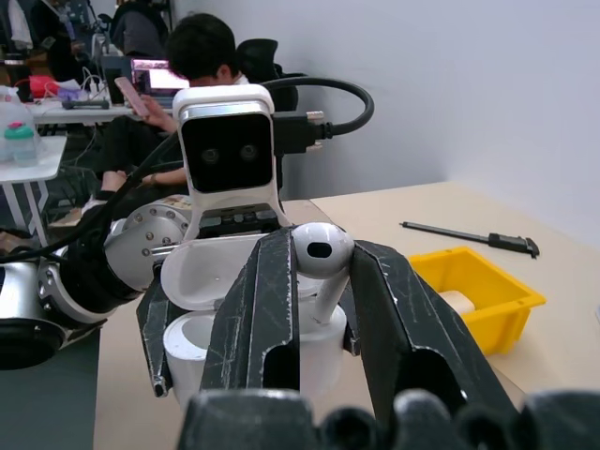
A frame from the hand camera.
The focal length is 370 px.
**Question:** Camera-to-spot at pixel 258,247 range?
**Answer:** Its depth is about 0.08 m.

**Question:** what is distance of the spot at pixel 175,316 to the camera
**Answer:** Its depth is about 0.14 m.

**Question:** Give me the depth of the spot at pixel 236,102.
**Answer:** Depth: 0.16 m.

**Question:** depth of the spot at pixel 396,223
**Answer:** The depth is 0.68 m.

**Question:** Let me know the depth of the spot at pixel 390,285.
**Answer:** Looks like 0.07 m.

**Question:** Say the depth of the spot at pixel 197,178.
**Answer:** That's 0.17 m.

